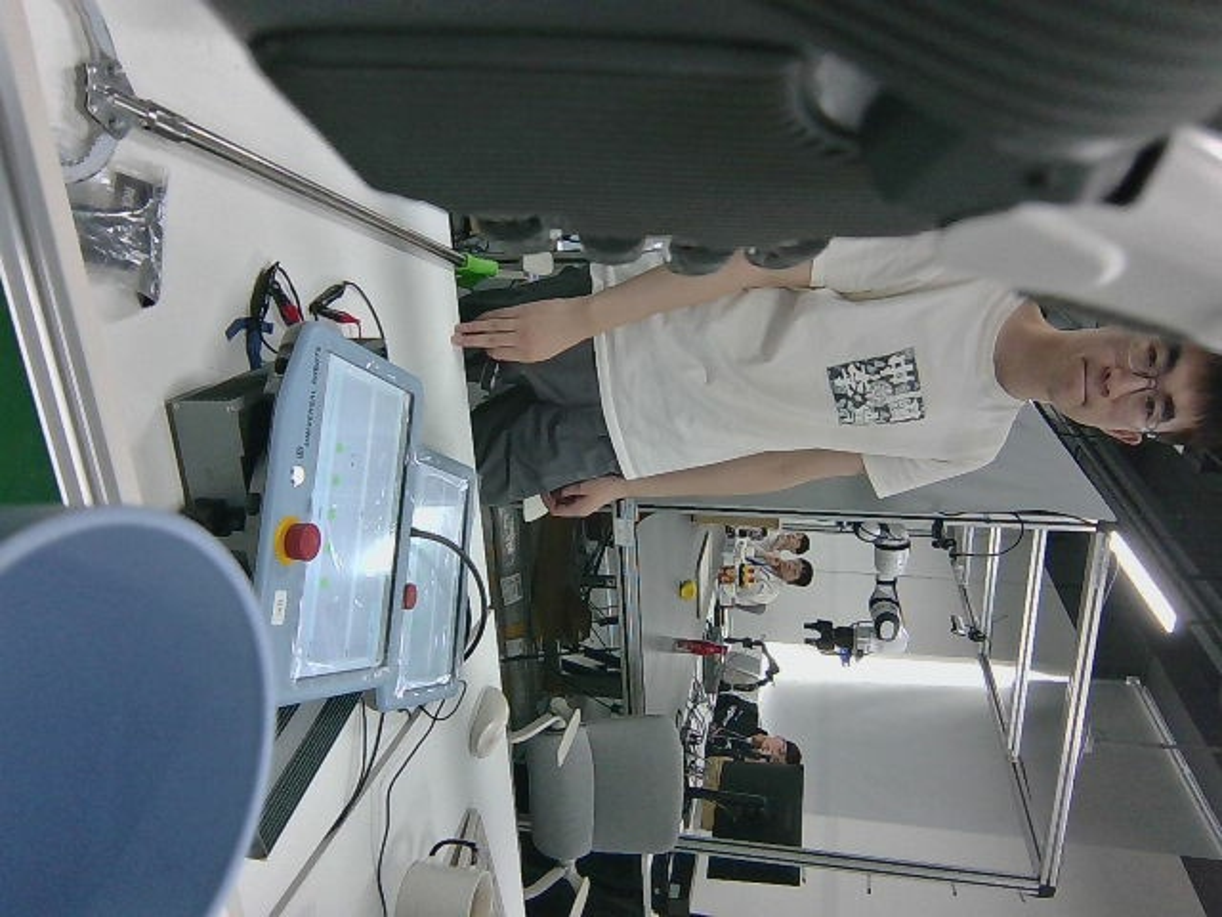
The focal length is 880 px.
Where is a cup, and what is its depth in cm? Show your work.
Location: (440, 889)
Edge pixels: (405, 877), (491, 877)
Apparent size = 491 - 405 = 86 px
True size ≈ 9.8 cm
Distance = focal length * true size / apparent size = 880 * 9.8 / 86 = 100.3 cm
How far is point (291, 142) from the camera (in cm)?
82.9
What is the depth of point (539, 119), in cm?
8.6
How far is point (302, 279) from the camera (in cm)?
85.4
